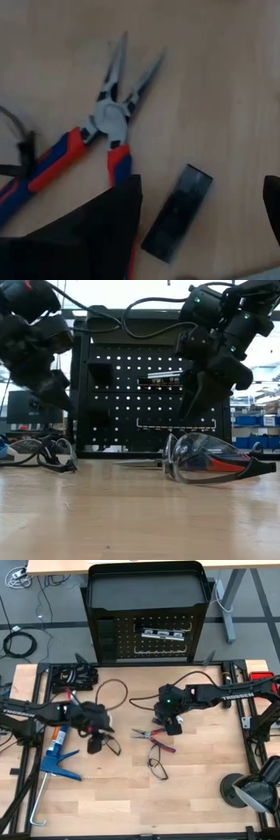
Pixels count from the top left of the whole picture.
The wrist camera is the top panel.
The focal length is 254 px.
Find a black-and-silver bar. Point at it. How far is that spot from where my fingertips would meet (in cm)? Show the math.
Where the fingertips would meet: pixel (201, 184), depth ≈ 10.9 cm
Black-and-silver bar: pixel (177, 211), depth ≈ 17.2 cm
Forward = object depth - fingertip depth = 17.2 - 10.9 = 6.3 cm
Right of the fingertips ≈ -1.0 cm
Down from the fingertips ≈ 2.9 cm
Straight-line distance = sqrt(forward^2 + right^2 + down^2) = sqrt(6.3^2 + (-1.0)^2 + 2.9^2) = 7.0 cm
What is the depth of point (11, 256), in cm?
3.6
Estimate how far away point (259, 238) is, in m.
0.190
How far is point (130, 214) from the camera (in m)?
0.089
